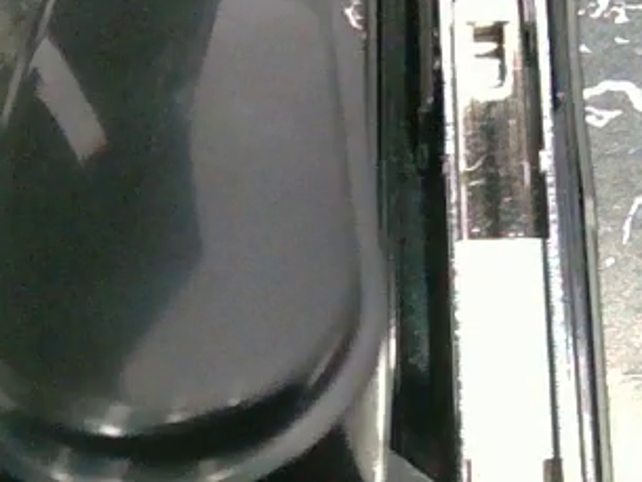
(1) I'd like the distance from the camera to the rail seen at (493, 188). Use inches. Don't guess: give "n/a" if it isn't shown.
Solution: 5.4 inches
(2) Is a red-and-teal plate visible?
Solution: no
